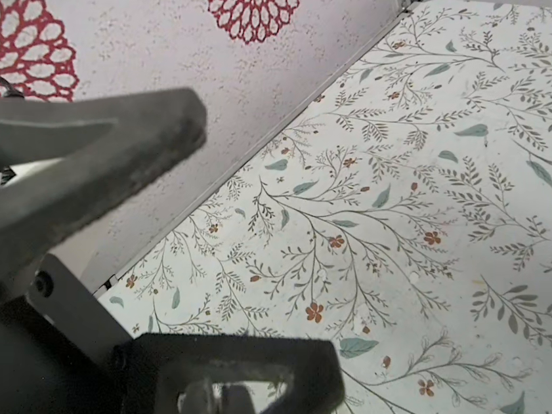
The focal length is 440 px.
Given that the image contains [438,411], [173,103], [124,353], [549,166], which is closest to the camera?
[173,103]

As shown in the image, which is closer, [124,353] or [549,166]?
[124,353]

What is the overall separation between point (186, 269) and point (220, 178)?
19.8 centimetres

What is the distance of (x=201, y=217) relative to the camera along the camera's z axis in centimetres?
57.7

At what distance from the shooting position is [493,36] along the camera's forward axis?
0.574 metres

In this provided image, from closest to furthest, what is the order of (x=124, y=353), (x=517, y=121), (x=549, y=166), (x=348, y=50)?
(x=124, y=353) < (x=549, y=166) < (x=517, y=121) < (x=348, y=50)

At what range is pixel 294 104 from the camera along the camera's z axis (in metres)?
0.724

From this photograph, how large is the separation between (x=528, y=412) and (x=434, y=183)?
0.207m

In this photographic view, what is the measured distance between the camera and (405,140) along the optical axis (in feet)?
1.720

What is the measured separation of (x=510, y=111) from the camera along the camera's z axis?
19.39 inches

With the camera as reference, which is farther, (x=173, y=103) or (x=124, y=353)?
(x=124, y=353)

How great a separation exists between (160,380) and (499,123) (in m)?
0.456

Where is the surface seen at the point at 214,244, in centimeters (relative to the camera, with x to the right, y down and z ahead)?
(-7.8, 4.1, 53.6)

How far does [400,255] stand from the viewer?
0.437m

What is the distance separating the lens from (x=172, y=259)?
548 mm

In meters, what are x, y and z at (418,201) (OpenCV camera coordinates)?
(0.139, -0.008, 0.467)

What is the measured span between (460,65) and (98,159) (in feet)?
1.897

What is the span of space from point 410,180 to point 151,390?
0.395m

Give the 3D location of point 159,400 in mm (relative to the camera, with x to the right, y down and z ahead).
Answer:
(-38, 57, 142)

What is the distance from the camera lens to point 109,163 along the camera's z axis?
72 millimetres

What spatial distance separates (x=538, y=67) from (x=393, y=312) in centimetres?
31.7

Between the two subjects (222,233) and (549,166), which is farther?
(222,233)

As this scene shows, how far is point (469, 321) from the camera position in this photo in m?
0.380
